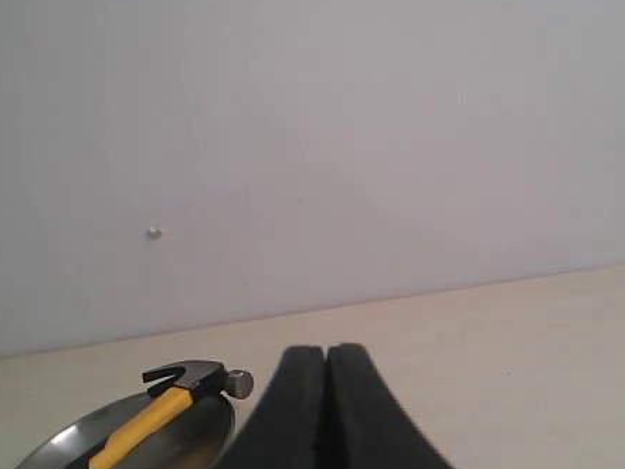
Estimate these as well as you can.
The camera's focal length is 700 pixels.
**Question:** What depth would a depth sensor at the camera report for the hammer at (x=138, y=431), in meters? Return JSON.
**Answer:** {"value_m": 0.528}

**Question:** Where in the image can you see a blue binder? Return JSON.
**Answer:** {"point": null}

